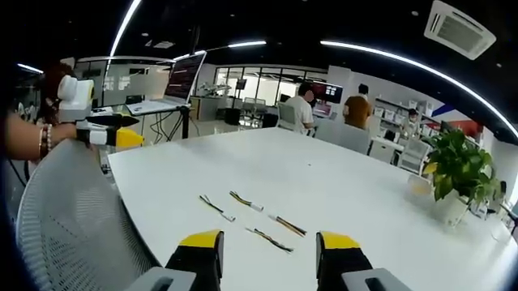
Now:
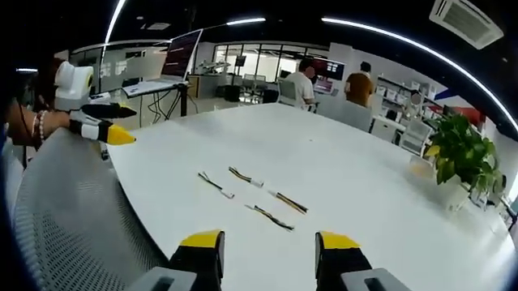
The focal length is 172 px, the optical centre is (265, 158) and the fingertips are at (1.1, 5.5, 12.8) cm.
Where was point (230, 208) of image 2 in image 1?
[231, 230]
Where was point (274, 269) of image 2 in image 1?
[273, 288]
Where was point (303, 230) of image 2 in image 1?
[302, 251]
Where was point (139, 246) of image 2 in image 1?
[140, 262]
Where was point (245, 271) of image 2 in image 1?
[244, 290]
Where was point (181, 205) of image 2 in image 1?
[182, 225]
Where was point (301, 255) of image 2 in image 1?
[299, 273]
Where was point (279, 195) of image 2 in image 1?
[279, 219]
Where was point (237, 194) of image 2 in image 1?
[237, 217]
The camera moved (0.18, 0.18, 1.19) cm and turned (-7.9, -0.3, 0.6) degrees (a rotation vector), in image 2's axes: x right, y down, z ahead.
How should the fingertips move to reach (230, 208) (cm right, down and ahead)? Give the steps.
Match in image 1: (231, 230)
Lens distortion: small
With the camera's turn undone = (231, 230) rotated by (7.9, 0.3, -0.6) degrees = (234, 204)
Parallax in x = 234 − 230 = 4 px, too small to triangulate
Estimated depth ≈ 27.6 cm
Right of the camera ≈ -5.9 cm
Down from the camera ≈ 8.5 cm
From the fingertips = (right, down, depth) − fingertips = (-5.9, 8.5, 27.6) − (1.1, 5.5, 12.8) = (-7.0, 3.0, 14.8) cm
If I closed now, would that point be between the fingertips? no
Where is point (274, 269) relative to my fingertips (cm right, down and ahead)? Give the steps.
Match in image 1: (273, 288)
Lens distortion: too large to triangulate
Estimated depth ≈ 18.9 cm
Right of the camera ≈ 1.1 cm
Down from the camera ≈ 14.4 cm
From the fingertips = (right, down, depth) − fingertips = (1.1, 14.4, 18.9) − (1.1, 5.5, 12.8) = (0.0, 8.9, 6.1) cm
If I closed now, would that point be between the fingertips? no
